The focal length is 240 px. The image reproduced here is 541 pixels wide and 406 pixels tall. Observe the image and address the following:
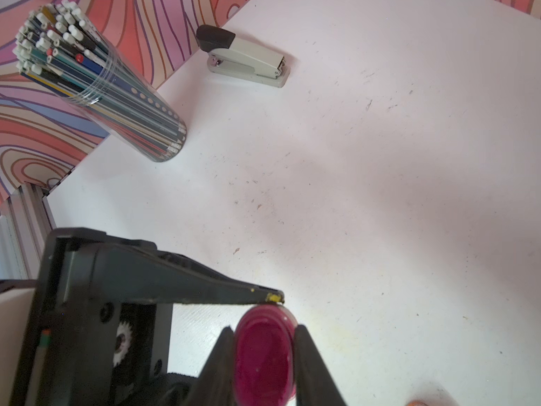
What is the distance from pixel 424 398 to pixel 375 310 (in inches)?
3.15

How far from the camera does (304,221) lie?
0.30 metres

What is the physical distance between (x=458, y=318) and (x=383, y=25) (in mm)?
373

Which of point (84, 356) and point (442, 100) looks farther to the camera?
point (442, 100)

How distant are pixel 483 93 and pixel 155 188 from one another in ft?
1.53

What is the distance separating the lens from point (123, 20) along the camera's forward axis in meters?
0.40

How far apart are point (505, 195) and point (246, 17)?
462 millimetres

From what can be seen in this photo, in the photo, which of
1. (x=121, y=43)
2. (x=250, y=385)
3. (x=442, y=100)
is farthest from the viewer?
(x=121, y=43)

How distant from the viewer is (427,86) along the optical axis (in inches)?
12.33

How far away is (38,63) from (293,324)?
31.7 cm

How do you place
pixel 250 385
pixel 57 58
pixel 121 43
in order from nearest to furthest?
1. pixel 250 385
2. pixel 57 58
3. pixel 121 43

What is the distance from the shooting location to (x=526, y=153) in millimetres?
264

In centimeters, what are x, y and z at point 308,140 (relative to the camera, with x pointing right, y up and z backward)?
(5.2, 8.2, -33.3)

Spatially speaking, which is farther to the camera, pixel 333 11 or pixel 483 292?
pixel 333 11

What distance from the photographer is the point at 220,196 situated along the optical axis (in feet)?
1.12

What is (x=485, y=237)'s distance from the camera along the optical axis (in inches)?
9.91

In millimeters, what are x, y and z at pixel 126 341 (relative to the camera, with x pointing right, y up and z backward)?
(-72, -64, -115)

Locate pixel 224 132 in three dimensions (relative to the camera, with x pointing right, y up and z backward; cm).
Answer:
(-7.4, 10.4, -37.3)

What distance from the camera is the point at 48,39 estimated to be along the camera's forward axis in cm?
22.6

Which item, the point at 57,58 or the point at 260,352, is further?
the point at 57,58

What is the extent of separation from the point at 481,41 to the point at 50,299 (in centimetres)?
48.5

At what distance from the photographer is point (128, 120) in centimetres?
30.7

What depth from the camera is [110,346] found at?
0.10m
